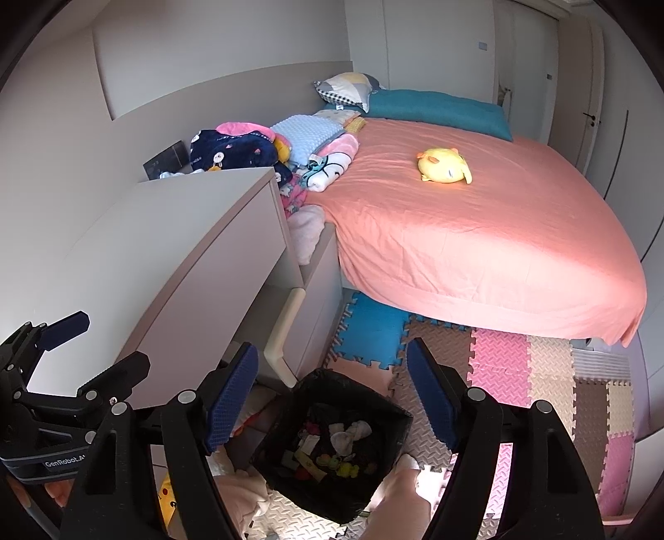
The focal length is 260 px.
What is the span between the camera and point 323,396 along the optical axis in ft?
2.50

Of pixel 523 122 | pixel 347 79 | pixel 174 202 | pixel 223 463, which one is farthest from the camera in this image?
pixel 523 122

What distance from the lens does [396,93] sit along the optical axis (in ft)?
4.79

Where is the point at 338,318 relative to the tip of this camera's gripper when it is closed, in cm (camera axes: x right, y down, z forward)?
(2.7, 12.5, 93.3)

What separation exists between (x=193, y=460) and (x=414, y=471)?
75.1 centimetres

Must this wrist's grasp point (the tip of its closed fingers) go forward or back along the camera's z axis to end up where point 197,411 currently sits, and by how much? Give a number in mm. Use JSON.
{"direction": "back", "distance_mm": 63}

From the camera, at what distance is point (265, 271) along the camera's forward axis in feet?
1.52

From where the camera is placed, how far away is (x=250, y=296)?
42.3 centimetres

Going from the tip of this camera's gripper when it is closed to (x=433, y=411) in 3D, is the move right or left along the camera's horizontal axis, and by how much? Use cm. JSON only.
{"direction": "right", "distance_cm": 3.7}

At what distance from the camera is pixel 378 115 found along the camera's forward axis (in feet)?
4.97

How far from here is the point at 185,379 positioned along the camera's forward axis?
28.5 cm

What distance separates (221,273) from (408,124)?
164.9 cm

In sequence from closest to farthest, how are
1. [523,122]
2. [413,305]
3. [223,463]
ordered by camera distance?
1. [223,463]
2. [413,305]
3. [523,122]

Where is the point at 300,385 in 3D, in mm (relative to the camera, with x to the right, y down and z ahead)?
(-91, 305, 688)

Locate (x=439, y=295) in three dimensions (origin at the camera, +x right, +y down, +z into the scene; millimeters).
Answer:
(383, 56, 856)

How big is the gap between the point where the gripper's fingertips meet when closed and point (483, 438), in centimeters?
8.7

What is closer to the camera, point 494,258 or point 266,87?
point 494,258

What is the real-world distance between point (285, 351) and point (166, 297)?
1.216ft

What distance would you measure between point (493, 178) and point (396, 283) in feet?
2.11

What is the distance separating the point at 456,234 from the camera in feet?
2.27

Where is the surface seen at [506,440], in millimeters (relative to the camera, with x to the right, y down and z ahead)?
(61, 56, 60)

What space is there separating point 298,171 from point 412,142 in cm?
72.4

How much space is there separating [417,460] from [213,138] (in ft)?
3.93

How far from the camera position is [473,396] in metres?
0.07

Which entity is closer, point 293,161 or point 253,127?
point 253,127

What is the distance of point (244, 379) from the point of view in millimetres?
94
